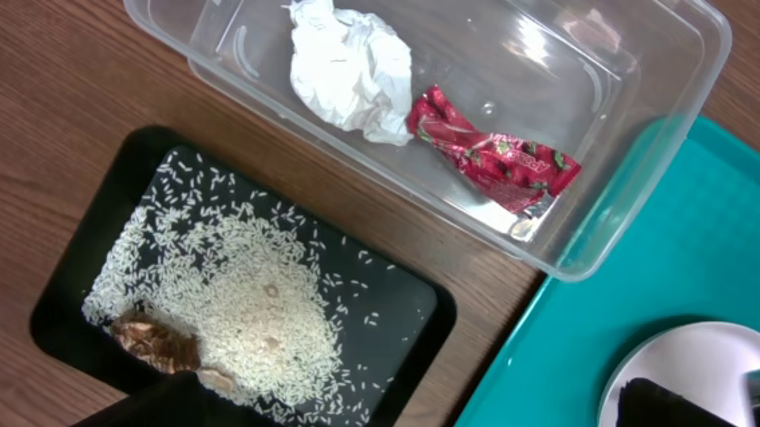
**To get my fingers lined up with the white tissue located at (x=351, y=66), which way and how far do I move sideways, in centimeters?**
4.4 cm to the left, roughly.

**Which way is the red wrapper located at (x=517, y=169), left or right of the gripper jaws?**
I'm going with right.

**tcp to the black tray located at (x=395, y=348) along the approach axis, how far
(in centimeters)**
About 21.8 cm.

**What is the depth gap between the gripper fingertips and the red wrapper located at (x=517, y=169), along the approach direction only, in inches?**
9.0 in forward.

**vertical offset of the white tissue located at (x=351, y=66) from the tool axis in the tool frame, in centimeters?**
Shift 4.9 cm up.

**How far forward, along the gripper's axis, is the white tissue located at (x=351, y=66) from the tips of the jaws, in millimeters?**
Approximately 257 mm.

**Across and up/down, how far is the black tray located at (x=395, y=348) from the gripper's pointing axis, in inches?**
It's 0.6 in to the left and 6.7 in down.

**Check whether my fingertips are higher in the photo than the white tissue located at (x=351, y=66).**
No.

